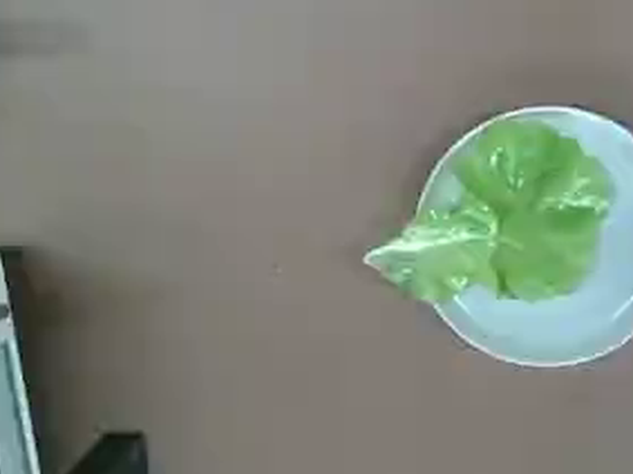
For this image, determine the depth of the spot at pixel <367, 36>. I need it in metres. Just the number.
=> 0.592
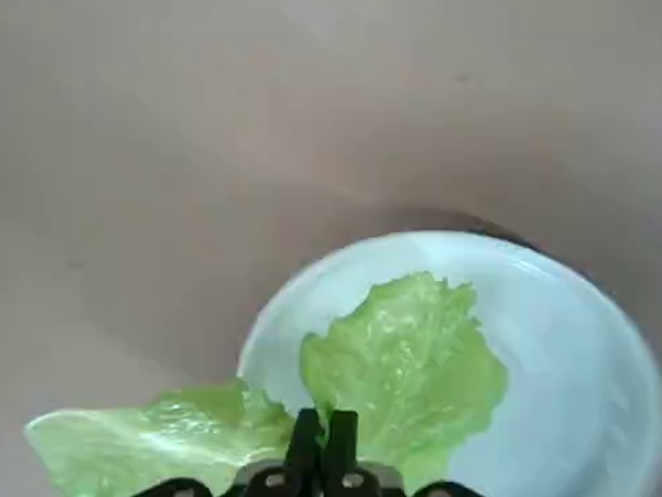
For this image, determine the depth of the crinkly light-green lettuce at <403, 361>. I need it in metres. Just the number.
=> 0.154
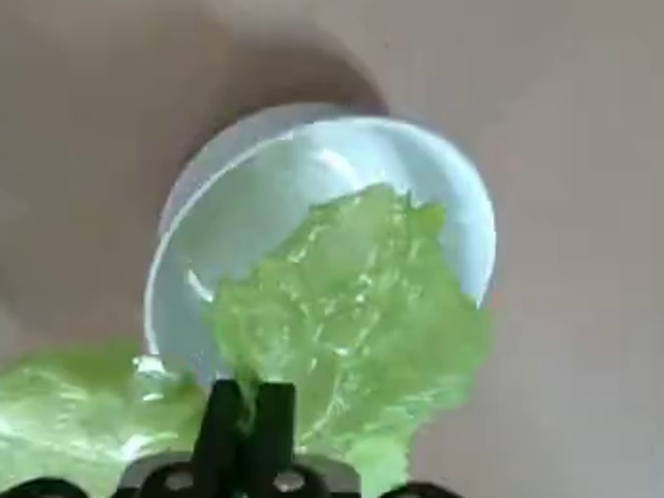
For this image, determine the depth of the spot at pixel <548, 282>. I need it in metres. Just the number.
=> 0.339
